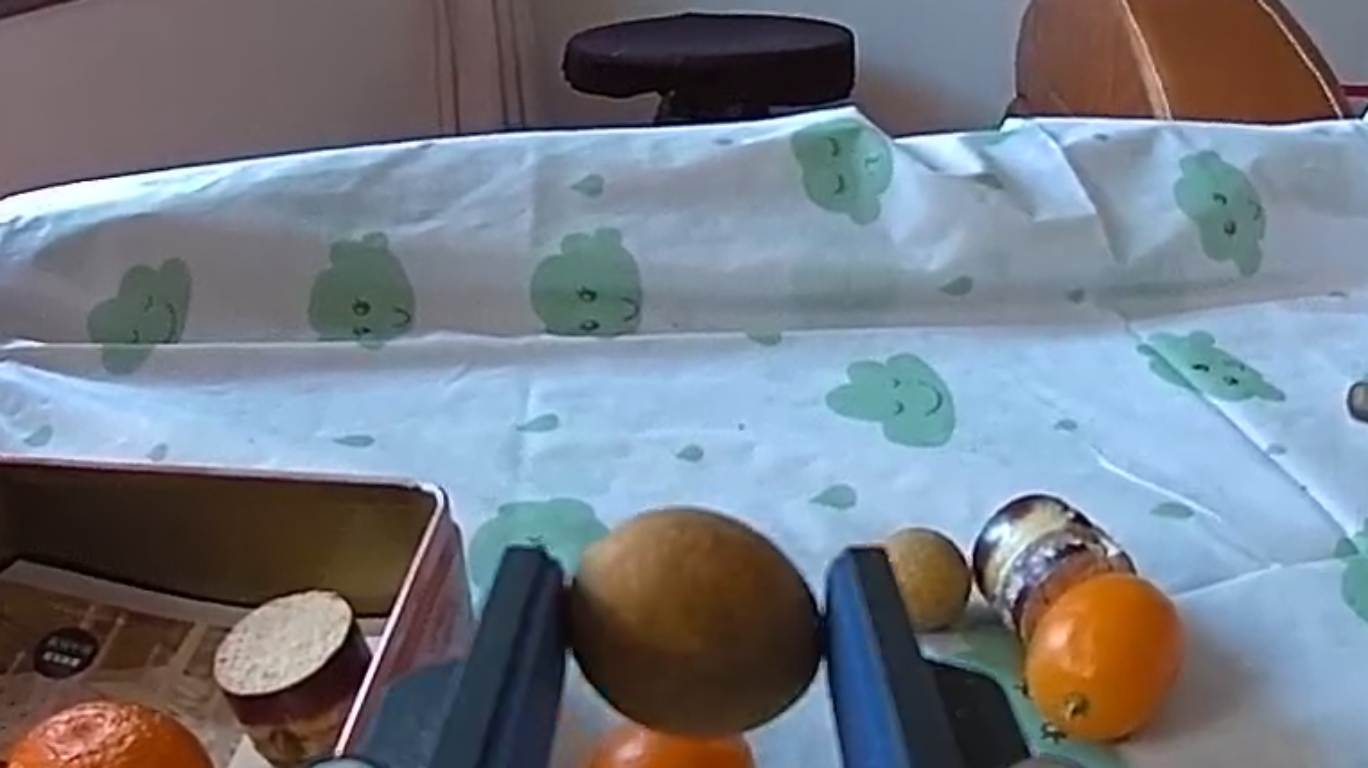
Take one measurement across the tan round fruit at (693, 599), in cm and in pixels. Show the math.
Physical span ≈ 2.5 cm
Endpoints: (693, 508), (693, 736)
Span in pixels = 736 - 508 = 228 px
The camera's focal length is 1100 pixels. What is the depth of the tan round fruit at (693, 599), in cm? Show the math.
Distance from the camera = focal length × physical span / span in pixels = 1100 × 2.5 / 228 = 12.1 cm
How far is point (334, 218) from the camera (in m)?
0.443
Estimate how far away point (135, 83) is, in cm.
147.9
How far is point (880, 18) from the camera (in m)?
2.503
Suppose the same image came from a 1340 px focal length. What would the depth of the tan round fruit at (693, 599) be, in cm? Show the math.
Distance from the camera = focal length × physical span / span in pixels = 1340 × 2.5 / 228 = 14.7 cm
